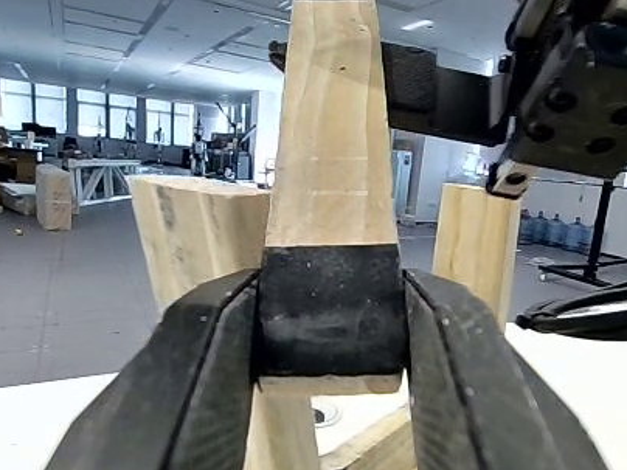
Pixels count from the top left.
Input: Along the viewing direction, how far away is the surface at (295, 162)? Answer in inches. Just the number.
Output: 4.6
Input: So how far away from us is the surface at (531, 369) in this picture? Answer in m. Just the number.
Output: 0.061
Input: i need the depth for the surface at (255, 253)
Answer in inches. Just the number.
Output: 4.5
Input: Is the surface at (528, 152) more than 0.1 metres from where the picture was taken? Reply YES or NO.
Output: YES
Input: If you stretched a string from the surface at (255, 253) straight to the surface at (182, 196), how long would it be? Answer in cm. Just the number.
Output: 2.2
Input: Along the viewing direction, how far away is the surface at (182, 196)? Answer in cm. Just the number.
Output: 11.6
